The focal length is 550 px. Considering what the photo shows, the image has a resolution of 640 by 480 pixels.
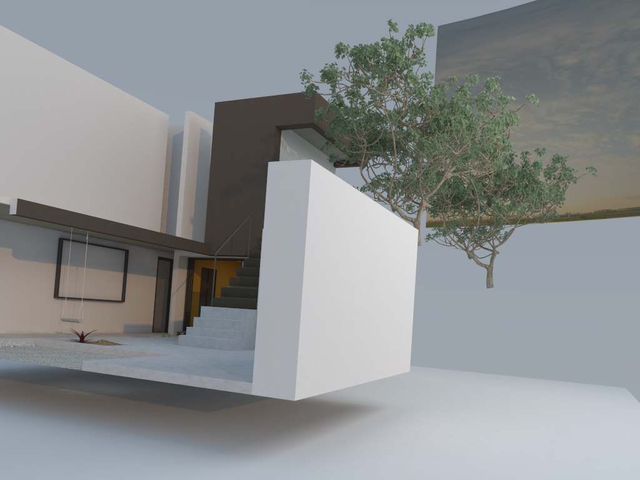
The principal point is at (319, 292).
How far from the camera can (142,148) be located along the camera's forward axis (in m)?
13.9

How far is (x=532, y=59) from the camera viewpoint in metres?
21.7

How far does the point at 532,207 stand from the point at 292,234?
37.4 feet

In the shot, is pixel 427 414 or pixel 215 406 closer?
pixel 215 406

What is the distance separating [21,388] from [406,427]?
19.7 ft

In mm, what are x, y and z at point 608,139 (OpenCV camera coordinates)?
(10223, -5404, 19556)

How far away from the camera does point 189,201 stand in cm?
1439

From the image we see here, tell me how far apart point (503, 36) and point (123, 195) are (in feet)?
56.6

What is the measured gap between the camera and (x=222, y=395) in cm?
931

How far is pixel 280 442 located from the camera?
6.28 metres

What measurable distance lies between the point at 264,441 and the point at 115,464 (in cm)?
177

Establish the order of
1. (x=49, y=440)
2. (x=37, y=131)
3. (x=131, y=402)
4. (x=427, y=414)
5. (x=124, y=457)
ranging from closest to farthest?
(x=124, y=457) → (x=49, y=440) → (x=131, y=402) → (x=427, y=414) → (x=37, y=131)

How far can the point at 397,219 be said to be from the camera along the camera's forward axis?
8139mm

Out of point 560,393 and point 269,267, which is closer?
point 269,267

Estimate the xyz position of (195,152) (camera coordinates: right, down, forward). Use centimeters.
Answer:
(-328, -368, 1451)

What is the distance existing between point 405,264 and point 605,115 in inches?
604

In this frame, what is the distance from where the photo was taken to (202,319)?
10.3m

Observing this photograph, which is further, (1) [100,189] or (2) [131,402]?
(1) [100,189]

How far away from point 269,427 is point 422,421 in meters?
2.47

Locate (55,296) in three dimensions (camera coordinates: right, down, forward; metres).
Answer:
(-5.58, 0.09, 11.67)

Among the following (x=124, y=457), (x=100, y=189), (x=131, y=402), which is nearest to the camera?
(x=124, y=457)

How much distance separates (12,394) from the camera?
26.8 ft

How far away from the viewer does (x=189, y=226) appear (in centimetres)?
1441
